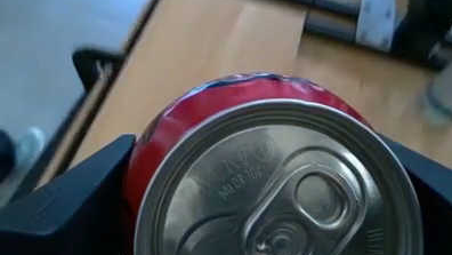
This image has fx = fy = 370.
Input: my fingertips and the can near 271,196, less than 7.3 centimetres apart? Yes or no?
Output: yes
